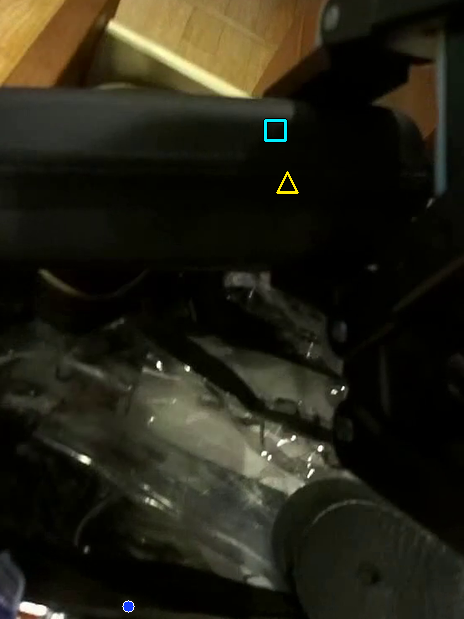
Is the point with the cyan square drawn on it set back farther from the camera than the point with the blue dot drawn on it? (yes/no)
No
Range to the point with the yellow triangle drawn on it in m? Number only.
0.136
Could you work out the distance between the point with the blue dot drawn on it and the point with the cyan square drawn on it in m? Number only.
0.136
